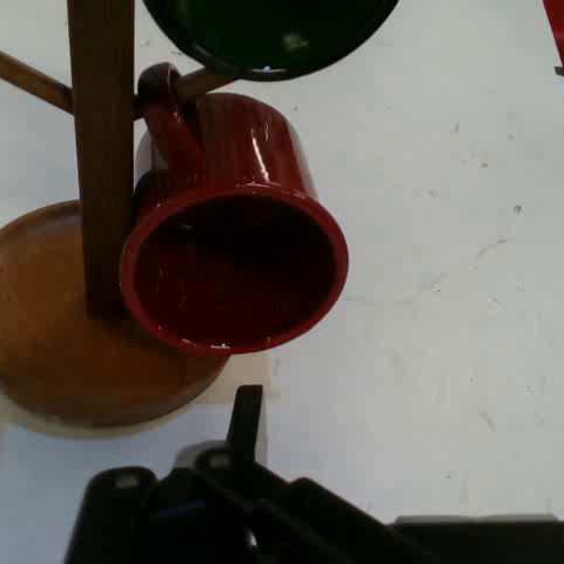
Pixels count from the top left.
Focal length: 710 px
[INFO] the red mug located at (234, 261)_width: 86 millimeters
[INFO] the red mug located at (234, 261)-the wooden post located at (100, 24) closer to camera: the wooden post
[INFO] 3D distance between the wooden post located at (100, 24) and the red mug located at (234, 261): 155 millimeters
